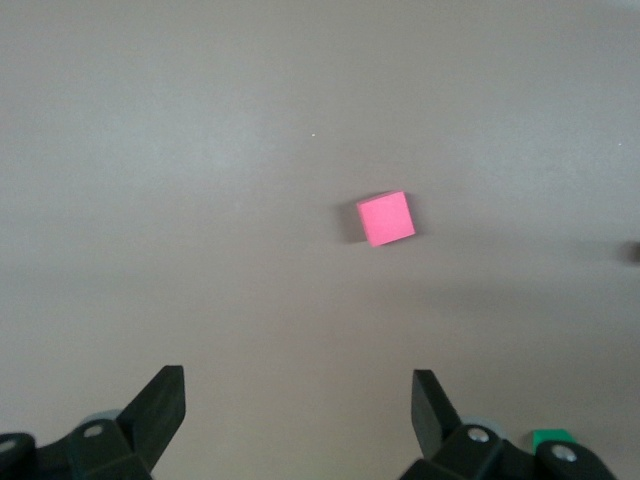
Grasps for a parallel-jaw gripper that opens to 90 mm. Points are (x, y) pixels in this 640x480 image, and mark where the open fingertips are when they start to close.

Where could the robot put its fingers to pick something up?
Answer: [[355, 226], [412, 207]]

